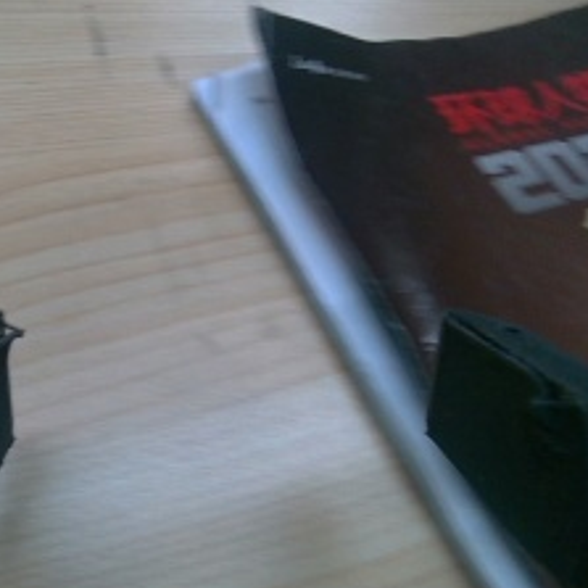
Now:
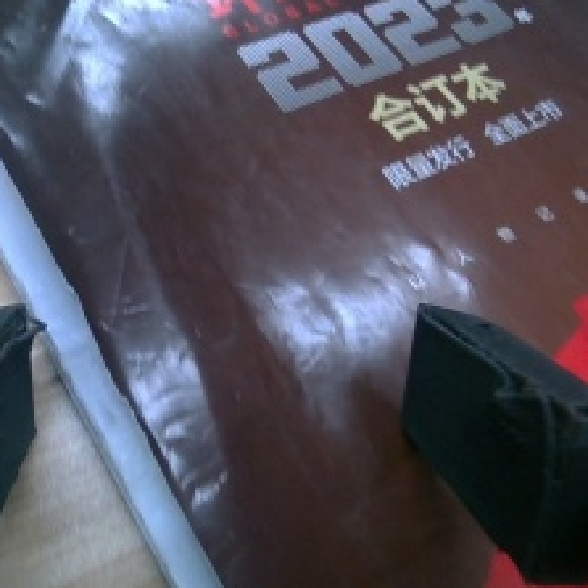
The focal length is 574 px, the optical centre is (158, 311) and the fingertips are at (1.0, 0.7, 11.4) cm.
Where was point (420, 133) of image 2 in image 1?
out of view
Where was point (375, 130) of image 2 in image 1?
out of view
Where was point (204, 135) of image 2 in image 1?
[461, 224]
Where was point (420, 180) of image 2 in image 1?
out of view
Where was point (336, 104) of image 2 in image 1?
[558, 212]
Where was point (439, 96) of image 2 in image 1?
out of view
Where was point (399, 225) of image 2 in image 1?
out of view
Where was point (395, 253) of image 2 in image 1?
out of view
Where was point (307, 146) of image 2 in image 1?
[539, 242]
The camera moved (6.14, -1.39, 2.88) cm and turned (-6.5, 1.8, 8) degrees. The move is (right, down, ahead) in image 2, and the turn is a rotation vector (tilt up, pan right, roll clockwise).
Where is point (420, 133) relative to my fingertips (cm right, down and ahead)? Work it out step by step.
In image 1: out of view, so can't triangulate
Depth: about 13.1 cm
Right of the camera = (x - centre x) * depth / focal length = (420 - 158) * 13.1 / 574 = 6.0 cm
Down from the camera = (y - centre y) * depth / focal length = (133 - 311) * 13.1 / 574 = -4.1 cm
Offset = (right, down, depth) - fingertips = (6.0, -4.1, 13.1) - (1.0, 0.7, 11.4) = (5.0, -4.8, 1.7) cm
Between the fingers? no
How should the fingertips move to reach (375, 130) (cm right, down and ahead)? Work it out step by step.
In image 1: out of view, so can't triangulate
Depth: about 12.9 cm
Right of the camera = (x - centre x) * depth / focal length = (375 - 158) * 12.9 / 574 = 4.9 cm
Down from the camera = (y - centre y) * depth / focal length = (130 - 311) * 12.9 / 574 = -4.1 cm
Offset = (right, down, depth) - fingertips = (4.9, -4.1, 12.9) - (1.0, 0.7, 11.4) = (3.9, -4.8, 1.5) cm
Between the fingers? no
